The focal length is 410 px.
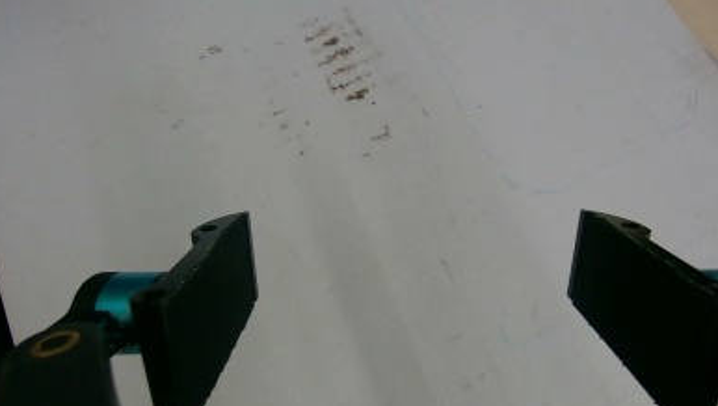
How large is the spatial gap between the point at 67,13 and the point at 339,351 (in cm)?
28.8

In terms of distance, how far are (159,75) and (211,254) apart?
237mm

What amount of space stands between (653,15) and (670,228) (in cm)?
17.4

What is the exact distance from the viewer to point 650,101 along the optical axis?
293mm

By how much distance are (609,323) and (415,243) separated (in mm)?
167

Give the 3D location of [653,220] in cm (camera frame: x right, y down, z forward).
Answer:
(20.1, 1.2, 26.8)

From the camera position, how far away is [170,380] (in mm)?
65

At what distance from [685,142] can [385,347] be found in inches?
10.29

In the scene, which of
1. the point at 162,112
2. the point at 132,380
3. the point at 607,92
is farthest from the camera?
the point at 607,92

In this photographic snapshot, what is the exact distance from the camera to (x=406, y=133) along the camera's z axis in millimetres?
272

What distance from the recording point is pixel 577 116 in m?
0.286

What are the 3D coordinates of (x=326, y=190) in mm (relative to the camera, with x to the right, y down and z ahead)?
(-20, -8, 257)

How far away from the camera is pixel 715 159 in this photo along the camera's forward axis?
0.932ft

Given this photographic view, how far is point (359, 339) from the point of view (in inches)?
9.26

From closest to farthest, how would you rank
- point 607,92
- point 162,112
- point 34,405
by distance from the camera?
point 34,405, point 162,112, point 607,92

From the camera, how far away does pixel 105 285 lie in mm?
76

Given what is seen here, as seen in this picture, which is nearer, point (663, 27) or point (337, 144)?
point (337, 144)

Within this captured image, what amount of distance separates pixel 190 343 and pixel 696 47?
1.332 feet

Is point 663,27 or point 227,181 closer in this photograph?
point 227,181

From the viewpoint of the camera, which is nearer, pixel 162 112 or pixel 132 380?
pixel 132 380

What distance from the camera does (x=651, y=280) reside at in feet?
0.240

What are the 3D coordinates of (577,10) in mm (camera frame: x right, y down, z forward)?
(171, -150, 311)

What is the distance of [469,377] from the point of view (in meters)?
0.234
